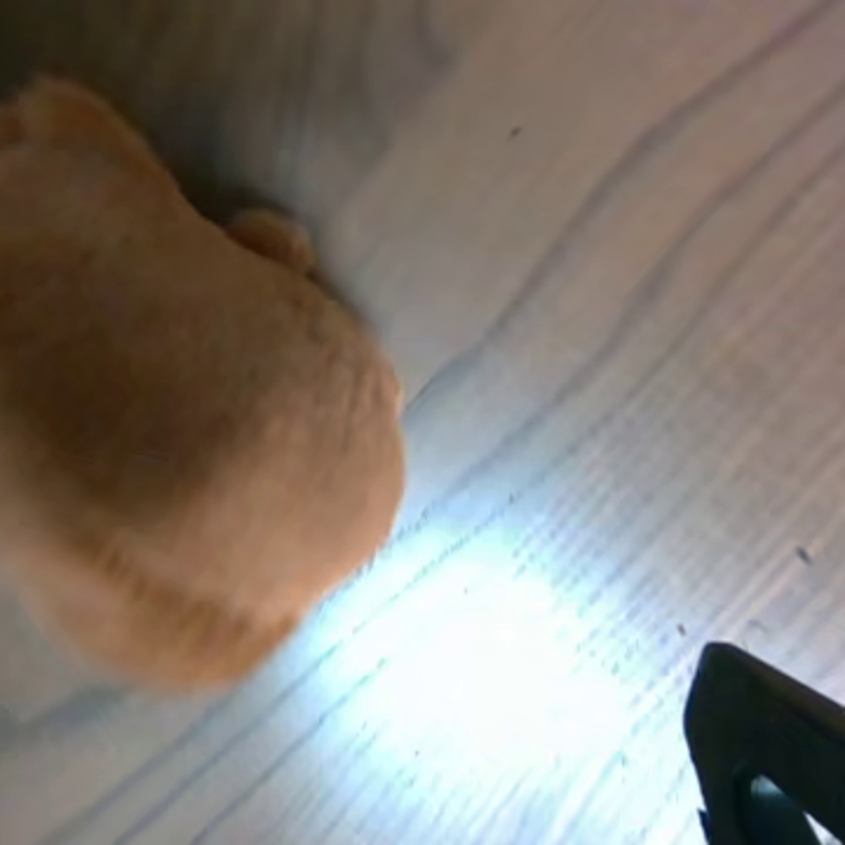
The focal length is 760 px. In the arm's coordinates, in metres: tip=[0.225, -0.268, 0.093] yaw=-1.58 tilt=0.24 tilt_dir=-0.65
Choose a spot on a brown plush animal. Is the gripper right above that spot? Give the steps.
Brown plush animal: pixel (139, 386)
Where the gripper would land: (254, 456)
Gap right in the image ≈ -0.023 m
Gap up in the image ≈ 0.031 m
Image right, in the arm's axes = (cos(yaw), sin(yaw)) = (cos(-1.58), sin(-1.58)) = (-0.009, -1.000)
Image up, in the arm's axes = (-sin(yaw), cos(yaw)) = (1.000, -0.009)
Move = gap right · image right + gap up · image up = -0.023 · (-0.009, -1.000) + 0.031 · (1.000, -0.009) = (0.031, 0.023) m
Target = tip + move = (0.225, -0.268) + (0.031, 0.023) = (0.256, -0.245) m
Distance to move = √(0.031² + 0.023²) = 0.039 m
Lined up (within 0.02 m)? 0.039 ≥ 0.02, so no
